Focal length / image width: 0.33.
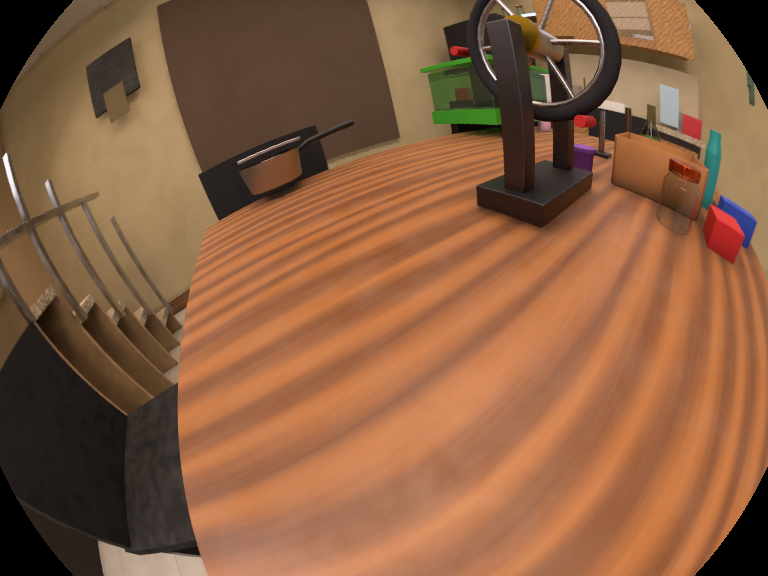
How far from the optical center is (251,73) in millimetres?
1266

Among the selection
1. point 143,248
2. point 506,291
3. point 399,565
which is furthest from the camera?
point 143,248

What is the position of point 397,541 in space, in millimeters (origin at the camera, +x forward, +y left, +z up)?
(78, -6, -120)

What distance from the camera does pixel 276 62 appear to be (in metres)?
1.313

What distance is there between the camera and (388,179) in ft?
1.639

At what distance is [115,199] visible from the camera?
43.21 inches

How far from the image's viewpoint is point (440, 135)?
8.155 feet

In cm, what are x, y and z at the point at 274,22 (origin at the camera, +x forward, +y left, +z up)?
(108.5, 86.6, 209.9)

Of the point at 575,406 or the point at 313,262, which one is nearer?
the point at 575,406

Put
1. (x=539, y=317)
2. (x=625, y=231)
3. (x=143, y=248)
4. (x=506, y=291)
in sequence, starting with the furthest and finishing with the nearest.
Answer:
(x=143, y=248), (x=625, y=231), (x=506, y=291), (x=539, y=317)

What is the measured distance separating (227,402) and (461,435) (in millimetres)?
169

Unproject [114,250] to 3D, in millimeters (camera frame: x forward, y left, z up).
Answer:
(1236, 2215, 308)

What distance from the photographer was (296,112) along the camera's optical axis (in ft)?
5.353

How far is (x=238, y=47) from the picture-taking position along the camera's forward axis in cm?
108.1

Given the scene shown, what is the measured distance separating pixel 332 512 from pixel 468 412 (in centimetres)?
9.3

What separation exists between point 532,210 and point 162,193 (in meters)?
2.273

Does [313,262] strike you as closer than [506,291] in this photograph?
No

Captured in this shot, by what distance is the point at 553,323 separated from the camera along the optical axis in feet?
0.510

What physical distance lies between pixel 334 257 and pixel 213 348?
16.7 cm

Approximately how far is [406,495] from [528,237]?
0.258m

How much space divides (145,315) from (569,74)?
6.801ft

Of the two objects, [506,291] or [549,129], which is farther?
[549,129]

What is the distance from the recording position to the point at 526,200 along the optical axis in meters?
0.245
